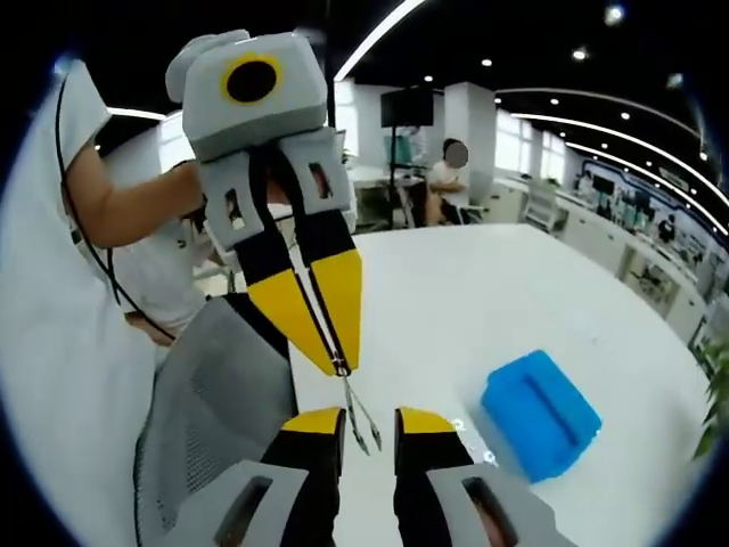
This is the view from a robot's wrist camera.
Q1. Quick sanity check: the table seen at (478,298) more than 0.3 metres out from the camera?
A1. Yep

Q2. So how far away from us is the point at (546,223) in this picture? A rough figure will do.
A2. ~2.2 metres

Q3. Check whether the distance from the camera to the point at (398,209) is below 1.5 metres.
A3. Nope

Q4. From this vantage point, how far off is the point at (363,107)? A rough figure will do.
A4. ~3.5 metres

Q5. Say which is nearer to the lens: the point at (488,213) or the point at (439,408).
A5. The point at (439,408)

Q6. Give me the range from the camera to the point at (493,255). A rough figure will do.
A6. ~0.7 metres

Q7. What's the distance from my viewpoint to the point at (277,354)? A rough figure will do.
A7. ~0.3 metres

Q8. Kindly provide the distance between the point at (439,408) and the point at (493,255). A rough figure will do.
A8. ~0.6 metres

